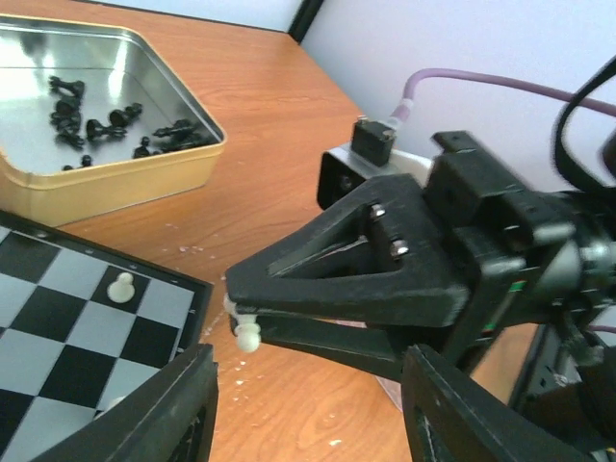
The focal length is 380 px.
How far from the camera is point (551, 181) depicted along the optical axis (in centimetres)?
61.7

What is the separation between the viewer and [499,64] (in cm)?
62.0

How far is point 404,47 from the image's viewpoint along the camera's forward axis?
2.321 ft

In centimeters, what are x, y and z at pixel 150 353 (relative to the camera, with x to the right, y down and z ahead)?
(-10.2, 8.0, 24.7)

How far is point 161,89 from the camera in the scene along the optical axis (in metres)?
0.405

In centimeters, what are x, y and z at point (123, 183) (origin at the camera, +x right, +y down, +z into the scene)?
(-14.4, -3.9, 29.8)

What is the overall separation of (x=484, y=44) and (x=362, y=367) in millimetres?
664

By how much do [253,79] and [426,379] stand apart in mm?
580

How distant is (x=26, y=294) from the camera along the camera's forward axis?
0.761 feet

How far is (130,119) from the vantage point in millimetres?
384

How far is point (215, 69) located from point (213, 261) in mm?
336

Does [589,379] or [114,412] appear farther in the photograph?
[589,379]

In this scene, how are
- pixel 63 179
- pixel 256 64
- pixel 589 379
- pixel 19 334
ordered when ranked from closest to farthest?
pixel 19 334
pixel 63 179
pixel 589 379
pixel 256 64

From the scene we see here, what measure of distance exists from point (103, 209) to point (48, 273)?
76mm

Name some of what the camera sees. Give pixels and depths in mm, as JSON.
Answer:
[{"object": "pawn", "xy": [120, 287], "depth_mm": 255}]

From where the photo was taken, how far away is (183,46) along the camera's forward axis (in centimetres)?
53.8

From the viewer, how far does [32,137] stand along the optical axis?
320 mm

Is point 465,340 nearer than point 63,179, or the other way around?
point 465,340
